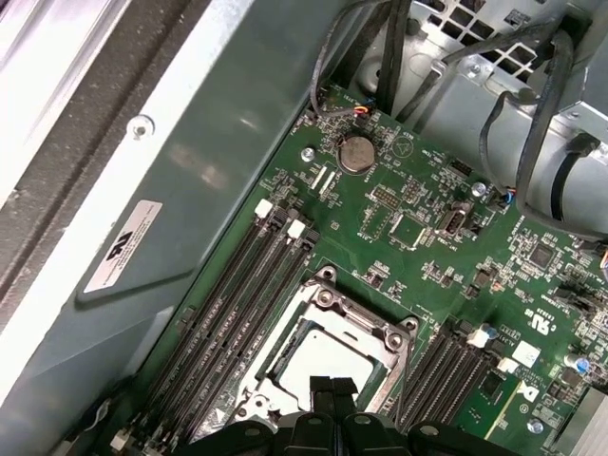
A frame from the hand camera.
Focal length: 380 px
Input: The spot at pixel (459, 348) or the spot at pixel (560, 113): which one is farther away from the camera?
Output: The spot at pixel (459, 348), I'd say.
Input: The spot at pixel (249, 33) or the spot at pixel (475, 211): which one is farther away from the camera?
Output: The spot at pixel (475, 211), I'd say.
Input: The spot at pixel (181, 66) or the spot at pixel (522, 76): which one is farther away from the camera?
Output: The spot at pixel (522, 76), I'd say.
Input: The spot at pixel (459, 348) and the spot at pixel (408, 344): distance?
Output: roughly 2.9 cm
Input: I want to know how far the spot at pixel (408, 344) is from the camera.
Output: 21.2 cm, roughly.
